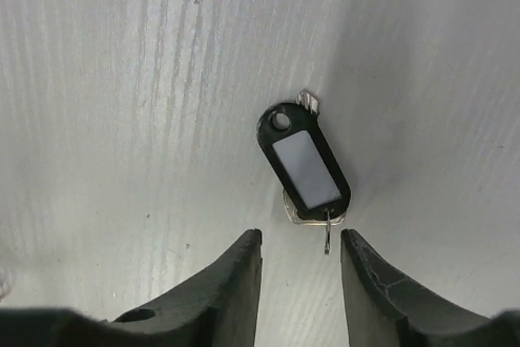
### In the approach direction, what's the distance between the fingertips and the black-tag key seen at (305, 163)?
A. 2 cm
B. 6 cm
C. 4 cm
A.

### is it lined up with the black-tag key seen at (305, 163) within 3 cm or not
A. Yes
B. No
A.

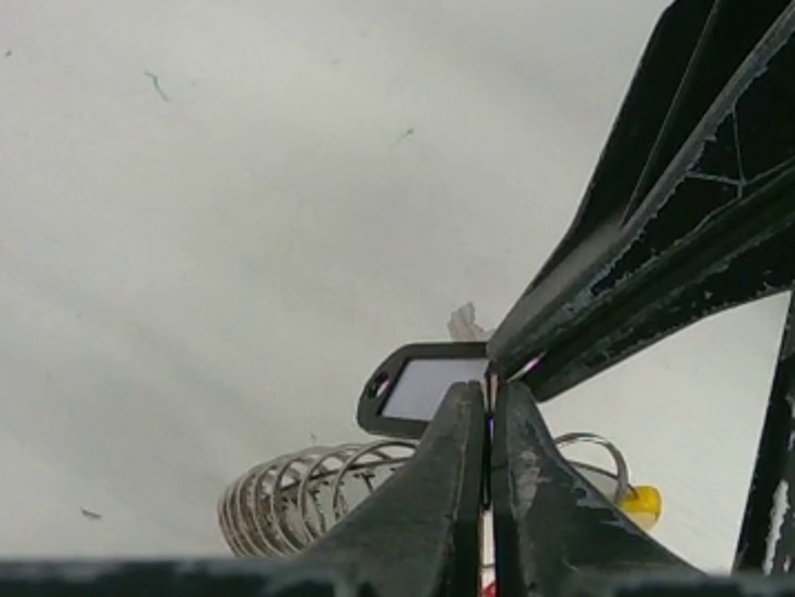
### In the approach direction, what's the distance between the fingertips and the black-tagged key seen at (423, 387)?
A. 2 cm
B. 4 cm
A.

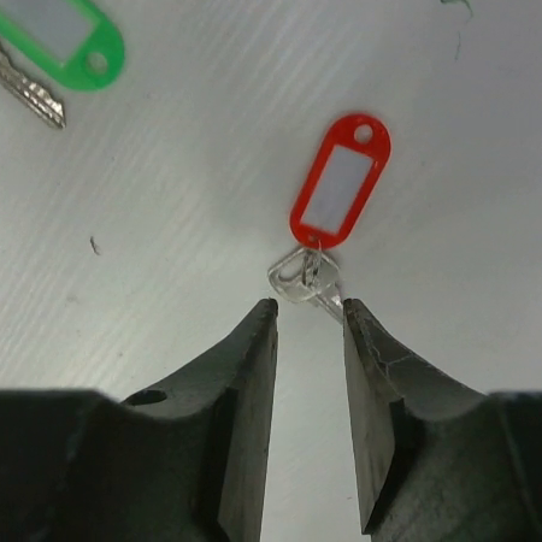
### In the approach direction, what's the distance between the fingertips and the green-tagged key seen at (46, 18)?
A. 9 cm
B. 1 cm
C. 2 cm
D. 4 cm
D.

